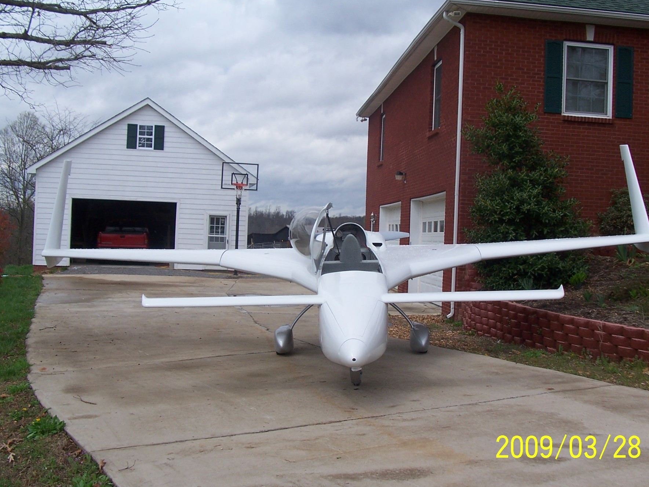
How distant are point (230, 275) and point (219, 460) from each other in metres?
17.0

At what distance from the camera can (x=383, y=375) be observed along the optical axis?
636 cm

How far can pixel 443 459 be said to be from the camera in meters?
3.78

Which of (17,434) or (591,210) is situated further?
(591,210)

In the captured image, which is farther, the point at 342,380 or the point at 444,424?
the point at 342,380

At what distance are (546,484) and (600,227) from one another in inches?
344

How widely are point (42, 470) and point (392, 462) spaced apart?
2.37 meters

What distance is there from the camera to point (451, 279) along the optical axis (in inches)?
431

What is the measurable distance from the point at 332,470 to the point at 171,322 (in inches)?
268

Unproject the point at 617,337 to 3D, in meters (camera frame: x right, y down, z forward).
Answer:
(3.46, 1.11, 6.35)

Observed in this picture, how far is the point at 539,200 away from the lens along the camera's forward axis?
9.05 metres

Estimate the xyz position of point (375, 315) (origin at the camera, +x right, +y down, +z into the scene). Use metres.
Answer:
(0.48, 0.68, 5.16)

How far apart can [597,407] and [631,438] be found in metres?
0.80

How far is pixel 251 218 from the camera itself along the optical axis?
121ft

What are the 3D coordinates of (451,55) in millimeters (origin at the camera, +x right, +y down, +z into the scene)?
(2668, -3950, 11438)

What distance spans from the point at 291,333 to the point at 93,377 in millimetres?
2555

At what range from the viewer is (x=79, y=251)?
7.69 metres

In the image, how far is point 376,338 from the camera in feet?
16.4

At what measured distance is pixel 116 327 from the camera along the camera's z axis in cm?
913

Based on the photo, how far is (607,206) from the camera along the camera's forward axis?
11.0m

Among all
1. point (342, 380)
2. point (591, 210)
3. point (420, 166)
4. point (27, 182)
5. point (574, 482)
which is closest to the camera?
point (574, 482)

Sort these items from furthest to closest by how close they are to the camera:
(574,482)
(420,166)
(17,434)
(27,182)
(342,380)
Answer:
(27,182), (420,166), (342,380), (17,434), (574,482)

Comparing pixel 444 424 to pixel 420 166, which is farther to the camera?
pixel 420 166
